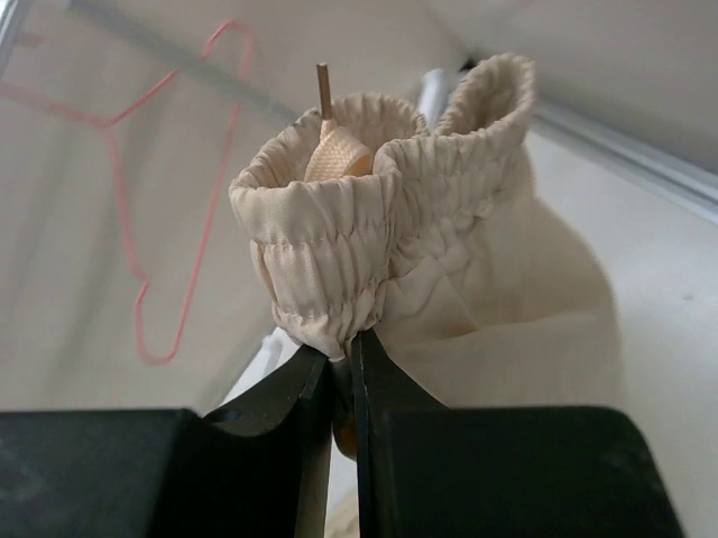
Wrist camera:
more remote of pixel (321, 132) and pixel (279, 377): pixel (321, 132)
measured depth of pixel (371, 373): 96 mm
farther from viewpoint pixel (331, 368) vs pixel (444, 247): pixel (444, 247)
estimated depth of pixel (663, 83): 376 mm
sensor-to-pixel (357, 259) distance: 114 mm
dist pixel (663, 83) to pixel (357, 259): 402 mm
